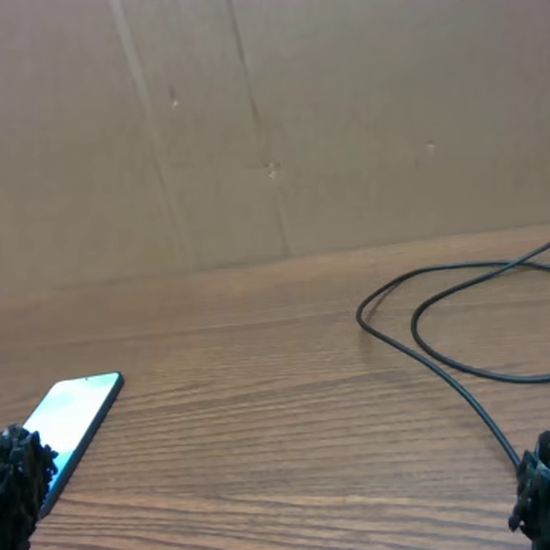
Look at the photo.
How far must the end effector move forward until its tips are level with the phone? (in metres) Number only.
0.262
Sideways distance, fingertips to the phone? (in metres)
left 0.195
